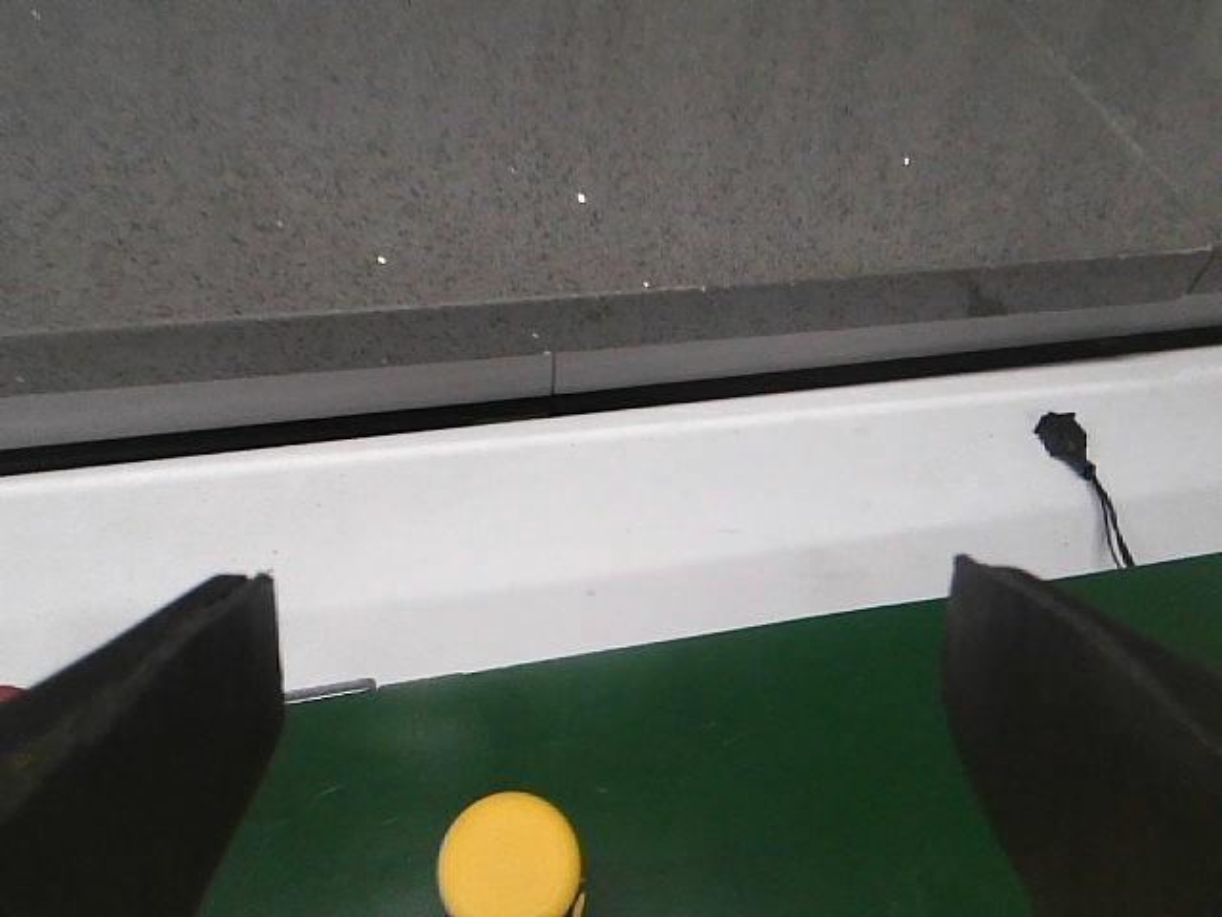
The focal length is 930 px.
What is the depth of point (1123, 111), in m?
0.606
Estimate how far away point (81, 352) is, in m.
0.433
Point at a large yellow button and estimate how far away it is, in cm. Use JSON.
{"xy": [510, 854], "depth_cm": 22.9}
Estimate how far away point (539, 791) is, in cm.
33.2
